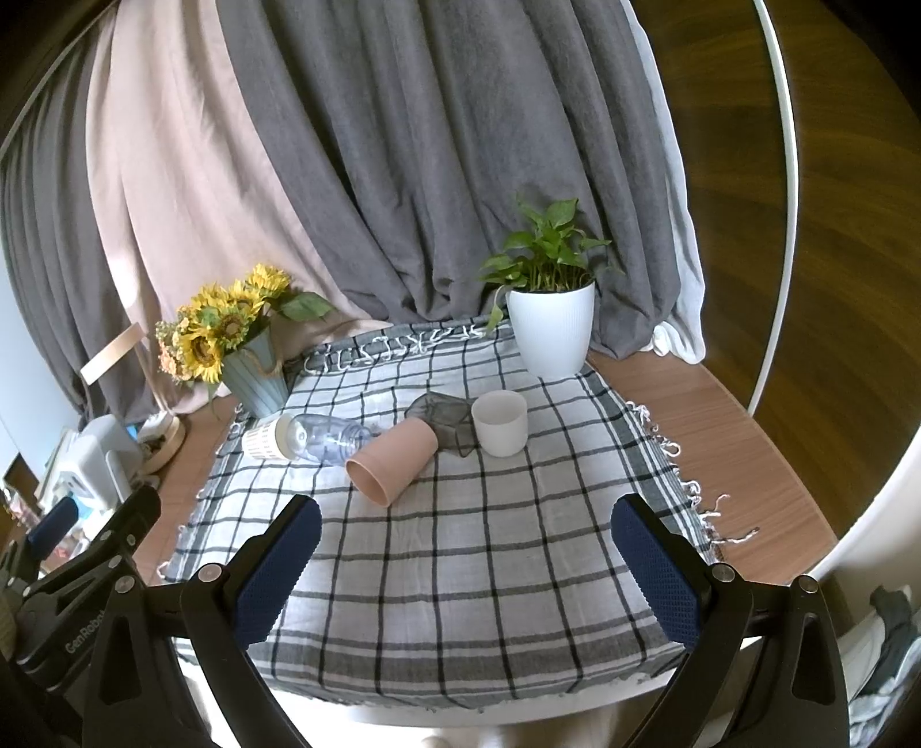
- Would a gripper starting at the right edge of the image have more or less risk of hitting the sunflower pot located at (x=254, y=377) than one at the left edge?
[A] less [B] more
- A
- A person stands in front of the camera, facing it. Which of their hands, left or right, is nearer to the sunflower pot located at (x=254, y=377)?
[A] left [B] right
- B
